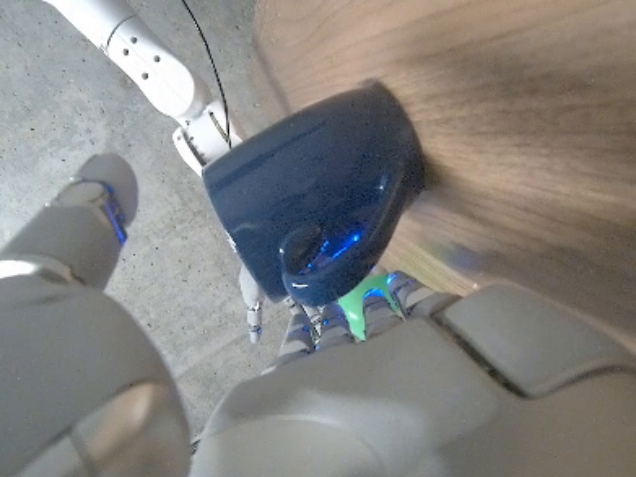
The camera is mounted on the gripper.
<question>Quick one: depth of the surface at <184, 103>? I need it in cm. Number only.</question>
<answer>46.7</answer>
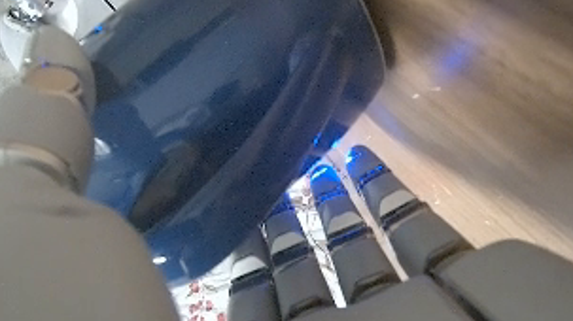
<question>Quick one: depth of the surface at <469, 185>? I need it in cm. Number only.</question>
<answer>16.4</answer>
